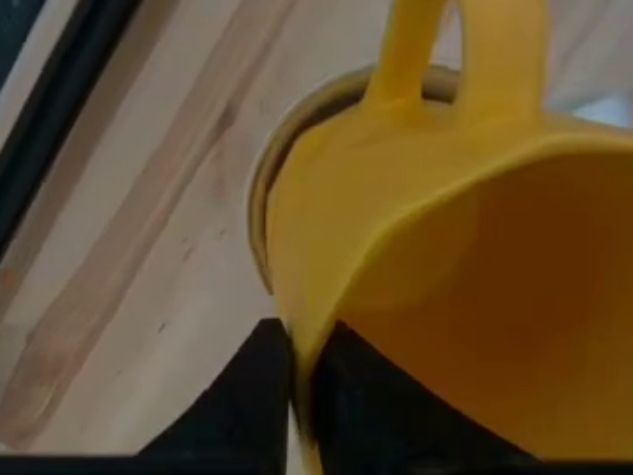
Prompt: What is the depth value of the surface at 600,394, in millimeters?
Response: I'd estimate 134 mm.

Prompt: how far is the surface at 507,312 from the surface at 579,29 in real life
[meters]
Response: Roughly 0.186 m.

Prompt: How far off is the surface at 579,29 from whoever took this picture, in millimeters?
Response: Roughly 283 mm.

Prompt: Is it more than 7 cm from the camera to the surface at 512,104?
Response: yes

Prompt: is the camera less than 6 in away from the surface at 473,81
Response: yes

